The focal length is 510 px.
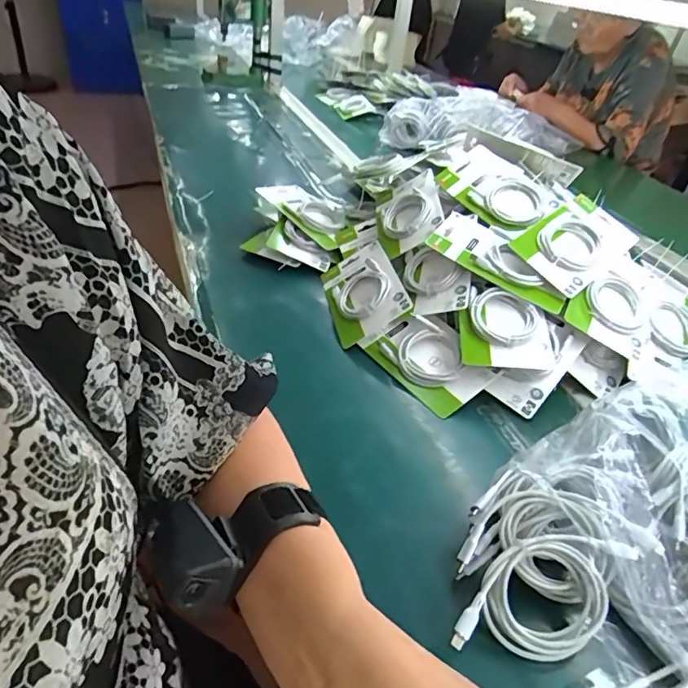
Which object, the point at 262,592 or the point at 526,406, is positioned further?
the point at 526,406

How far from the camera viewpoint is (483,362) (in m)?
0.58

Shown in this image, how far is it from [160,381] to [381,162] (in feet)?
2.23

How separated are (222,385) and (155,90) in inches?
72.59

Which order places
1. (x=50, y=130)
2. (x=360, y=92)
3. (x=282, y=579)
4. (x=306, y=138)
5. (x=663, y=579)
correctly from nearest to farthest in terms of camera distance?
(x=50, y=130)
(x=282, y=579)
(x=663, y=579)
(x=306, y=138)
(x=360, y=92)

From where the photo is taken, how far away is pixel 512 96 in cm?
166.4

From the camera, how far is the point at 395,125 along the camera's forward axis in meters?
1.35

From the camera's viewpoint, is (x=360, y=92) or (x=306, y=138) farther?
(x=360, y=92)

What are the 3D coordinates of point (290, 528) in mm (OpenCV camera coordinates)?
(-28, 98, 271)

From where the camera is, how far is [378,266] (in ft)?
2.26

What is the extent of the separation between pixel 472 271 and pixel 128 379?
0.47 metres

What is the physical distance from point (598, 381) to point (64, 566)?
600 mm

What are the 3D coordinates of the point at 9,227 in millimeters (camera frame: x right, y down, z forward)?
(-125, -43, 191)

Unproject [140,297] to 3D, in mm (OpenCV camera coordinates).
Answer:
(-107, -25, 268)

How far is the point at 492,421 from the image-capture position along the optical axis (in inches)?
22.44

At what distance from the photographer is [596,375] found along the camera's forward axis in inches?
24.68

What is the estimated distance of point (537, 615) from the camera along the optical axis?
0.41 metres

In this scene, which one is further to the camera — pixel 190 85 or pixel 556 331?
pixel 190 85

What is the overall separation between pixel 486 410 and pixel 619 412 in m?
0.15

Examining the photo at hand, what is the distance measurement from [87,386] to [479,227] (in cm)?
58.3

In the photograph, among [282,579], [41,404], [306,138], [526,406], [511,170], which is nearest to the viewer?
[41,404]

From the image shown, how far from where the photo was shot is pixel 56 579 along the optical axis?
0.19 metres

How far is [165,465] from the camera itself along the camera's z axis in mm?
304
